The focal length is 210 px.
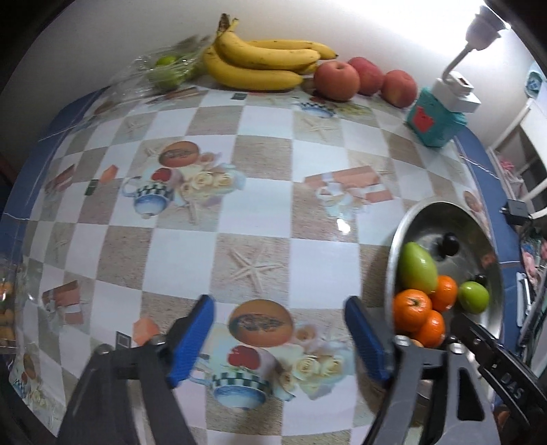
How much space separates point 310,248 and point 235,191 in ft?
0.30

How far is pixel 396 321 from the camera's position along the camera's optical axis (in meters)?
0.14

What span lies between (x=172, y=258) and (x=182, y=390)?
12.1 centimetres

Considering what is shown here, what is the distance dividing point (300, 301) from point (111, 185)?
0.836 ft

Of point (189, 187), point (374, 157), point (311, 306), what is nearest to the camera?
point (311, 306)

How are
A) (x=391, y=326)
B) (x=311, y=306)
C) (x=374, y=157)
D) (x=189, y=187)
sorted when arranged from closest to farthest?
1. (x=391, y=326)
2. (x=311, y=306)
3. (x=189, y=187)
4. (x=374, y=157)

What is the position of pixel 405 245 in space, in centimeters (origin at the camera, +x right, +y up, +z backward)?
(12.3, -0.4, -17.4)

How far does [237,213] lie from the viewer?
19.3 centimetres

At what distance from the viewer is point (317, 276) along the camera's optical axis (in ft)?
0.59

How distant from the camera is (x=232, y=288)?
0.558ft

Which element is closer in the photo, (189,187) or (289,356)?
(289,356)

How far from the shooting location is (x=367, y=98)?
292 millimetres

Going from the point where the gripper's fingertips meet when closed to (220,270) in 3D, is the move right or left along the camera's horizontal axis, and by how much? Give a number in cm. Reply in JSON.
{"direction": "left", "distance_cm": 4.8}

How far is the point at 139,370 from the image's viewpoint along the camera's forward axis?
49 mm

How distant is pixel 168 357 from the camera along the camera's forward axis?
61 mm

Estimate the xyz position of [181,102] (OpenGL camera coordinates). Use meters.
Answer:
(-0.147, 0.212, -0.245)

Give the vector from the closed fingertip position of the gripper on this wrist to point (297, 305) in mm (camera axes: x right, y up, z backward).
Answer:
(18, -19, -39)

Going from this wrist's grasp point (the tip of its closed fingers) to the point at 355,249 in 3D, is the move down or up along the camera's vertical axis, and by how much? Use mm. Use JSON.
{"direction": "up", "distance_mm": 26}

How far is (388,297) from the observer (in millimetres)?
145

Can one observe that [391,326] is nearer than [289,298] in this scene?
Yes

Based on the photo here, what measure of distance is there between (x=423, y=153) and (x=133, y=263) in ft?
1.36

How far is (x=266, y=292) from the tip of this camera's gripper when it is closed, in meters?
0.04

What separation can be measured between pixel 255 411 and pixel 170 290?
13.0cm

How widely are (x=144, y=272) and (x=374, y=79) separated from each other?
43.4 cm

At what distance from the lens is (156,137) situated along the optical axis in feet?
0.72

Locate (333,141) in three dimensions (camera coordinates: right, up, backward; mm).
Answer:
(70, 123, -234)

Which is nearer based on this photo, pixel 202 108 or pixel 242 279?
pixel 242 279
